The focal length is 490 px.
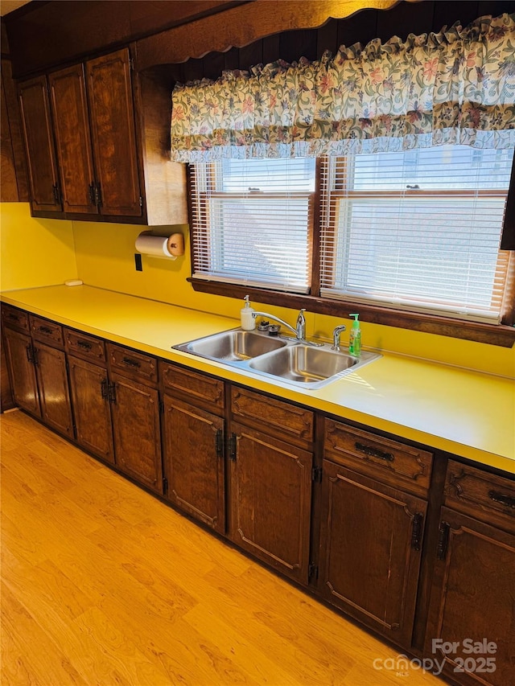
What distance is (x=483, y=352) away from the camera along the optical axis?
1919 millimetres

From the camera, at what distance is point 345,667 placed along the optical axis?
1.74 meters

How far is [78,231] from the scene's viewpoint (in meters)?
3.83

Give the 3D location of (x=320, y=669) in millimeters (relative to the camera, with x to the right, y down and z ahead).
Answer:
(227, 1173, 1742)

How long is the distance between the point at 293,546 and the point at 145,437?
3.24 ft

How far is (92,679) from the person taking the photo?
1.70m

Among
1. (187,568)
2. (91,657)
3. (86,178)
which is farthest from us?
(86,178)

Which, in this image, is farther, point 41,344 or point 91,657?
point 41,344

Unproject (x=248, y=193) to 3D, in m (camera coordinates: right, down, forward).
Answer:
(-0.05, -0.80, 2.59)

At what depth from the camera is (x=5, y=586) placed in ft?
6.91

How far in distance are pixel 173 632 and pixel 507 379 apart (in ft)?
5.32

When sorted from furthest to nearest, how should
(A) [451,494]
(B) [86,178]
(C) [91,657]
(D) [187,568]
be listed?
(B) [86,178] → (D) [187,568] → (C) [91,657] → (A) [451,494]

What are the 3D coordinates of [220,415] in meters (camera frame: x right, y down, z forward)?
(-0.16, 0.32, 2.12)

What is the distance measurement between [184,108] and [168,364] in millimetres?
1355

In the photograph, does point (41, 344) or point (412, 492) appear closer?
point (412, 492)

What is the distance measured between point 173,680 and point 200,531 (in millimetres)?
774

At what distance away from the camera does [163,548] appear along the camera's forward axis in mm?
2328

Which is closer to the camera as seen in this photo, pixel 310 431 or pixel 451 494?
pixel 451 494

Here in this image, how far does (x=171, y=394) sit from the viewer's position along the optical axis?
7.62 ft

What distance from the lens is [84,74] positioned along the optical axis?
8.99 ft

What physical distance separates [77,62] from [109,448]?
223 cm

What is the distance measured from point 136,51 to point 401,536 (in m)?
2.49

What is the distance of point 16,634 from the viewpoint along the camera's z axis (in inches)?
74.0
